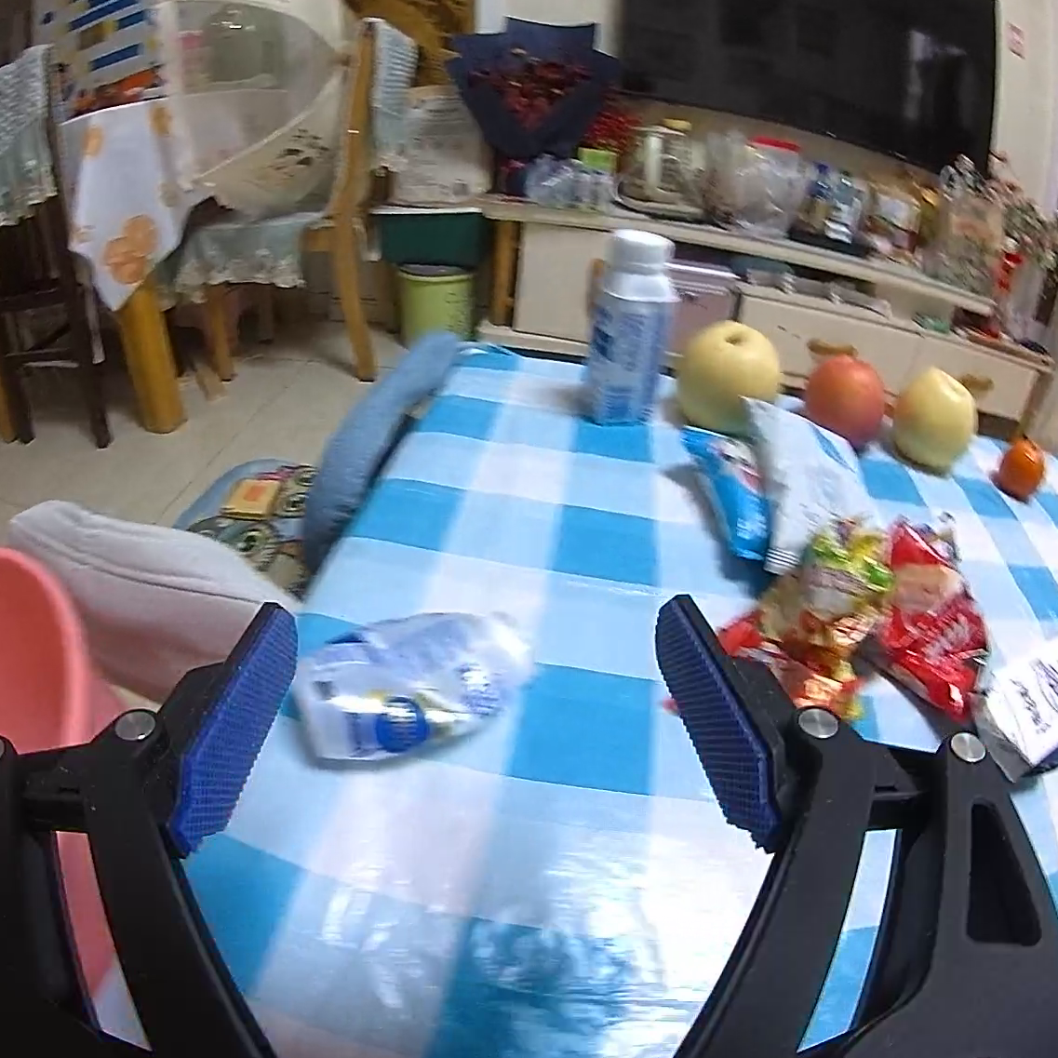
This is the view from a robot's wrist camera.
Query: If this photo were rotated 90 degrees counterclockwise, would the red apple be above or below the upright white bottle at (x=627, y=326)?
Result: Above.
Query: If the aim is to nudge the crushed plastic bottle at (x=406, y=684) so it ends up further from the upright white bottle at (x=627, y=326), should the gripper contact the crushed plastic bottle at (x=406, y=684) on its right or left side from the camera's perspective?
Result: Right.
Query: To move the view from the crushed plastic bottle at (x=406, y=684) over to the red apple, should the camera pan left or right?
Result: Right.
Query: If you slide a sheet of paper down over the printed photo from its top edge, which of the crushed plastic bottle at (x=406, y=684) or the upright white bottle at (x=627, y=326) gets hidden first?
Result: The upright white bottle.
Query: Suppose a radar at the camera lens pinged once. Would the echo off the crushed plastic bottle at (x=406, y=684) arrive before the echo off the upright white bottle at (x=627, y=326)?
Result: Yes.
